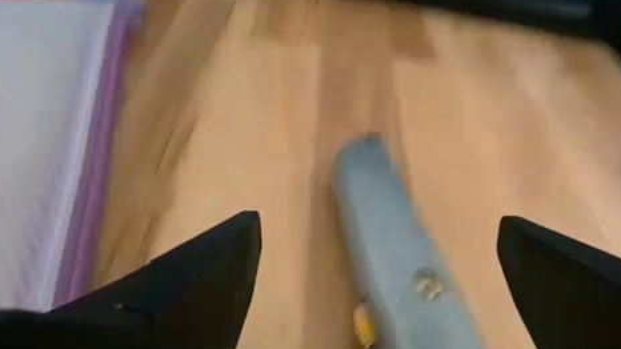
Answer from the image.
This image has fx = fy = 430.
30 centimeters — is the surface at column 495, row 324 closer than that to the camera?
Yes

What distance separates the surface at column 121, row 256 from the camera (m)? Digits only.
0.138

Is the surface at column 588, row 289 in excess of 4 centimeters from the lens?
Yes

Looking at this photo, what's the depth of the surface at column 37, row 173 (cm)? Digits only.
14.9

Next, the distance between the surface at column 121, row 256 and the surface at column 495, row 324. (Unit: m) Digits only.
0.123

